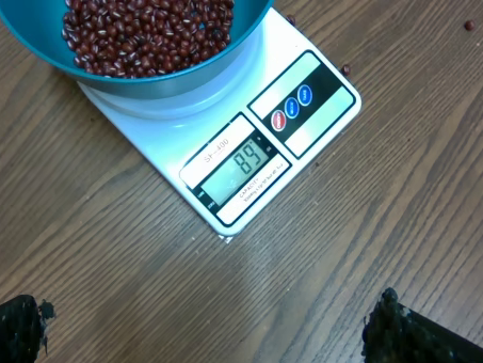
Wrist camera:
The display seen at [244, 161] lies roughly 171 millimeters from the fingertips.
The sideways correction needed to align the end effector with the scale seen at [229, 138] is 14 millimeters right.
In the pointing direction, the distance still to close between the jaws and the scale is 176 millimeters.
